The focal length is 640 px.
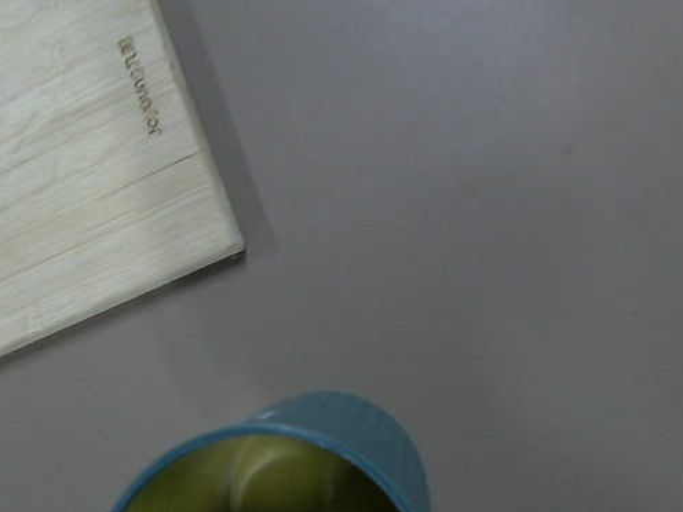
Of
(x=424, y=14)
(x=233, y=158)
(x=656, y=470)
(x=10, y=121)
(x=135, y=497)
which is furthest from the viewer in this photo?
(x=10, y=121)

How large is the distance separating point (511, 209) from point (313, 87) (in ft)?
0.467

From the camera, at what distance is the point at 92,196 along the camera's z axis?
0.409 meters

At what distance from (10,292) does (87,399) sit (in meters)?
0.085

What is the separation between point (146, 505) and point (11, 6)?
0.378 m

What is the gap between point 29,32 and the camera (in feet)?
1.412

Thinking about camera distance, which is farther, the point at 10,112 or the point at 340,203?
the point at 10,112

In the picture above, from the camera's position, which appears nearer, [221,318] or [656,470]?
[656,470]

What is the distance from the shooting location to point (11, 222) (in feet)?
1.389

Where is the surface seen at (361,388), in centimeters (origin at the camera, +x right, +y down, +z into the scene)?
(1.2, 7.7, 37.2)

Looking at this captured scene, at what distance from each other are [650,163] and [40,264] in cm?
37.2

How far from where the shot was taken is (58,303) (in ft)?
1.345

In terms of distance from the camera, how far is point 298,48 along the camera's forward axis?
1.298 ft

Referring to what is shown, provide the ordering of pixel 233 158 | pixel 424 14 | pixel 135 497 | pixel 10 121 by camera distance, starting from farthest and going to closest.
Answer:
pixel 10 121, pixel 233 158, pixel 424 14, pixel 135 497

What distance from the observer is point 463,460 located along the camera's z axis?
354mm

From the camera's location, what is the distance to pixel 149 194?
0.398 metres

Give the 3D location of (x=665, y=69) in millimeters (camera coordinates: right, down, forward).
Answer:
(178, -103, 338)

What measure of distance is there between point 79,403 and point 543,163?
32.5 cm

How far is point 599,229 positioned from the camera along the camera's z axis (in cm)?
34.2

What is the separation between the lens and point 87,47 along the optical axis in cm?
41.7

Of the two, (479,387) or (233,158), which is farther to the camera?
(233,158)

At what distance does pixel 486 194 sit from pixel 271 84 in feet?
0.494

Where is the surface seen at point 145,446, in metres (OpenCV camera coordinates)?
(-0.122, 0.119, 0.406)
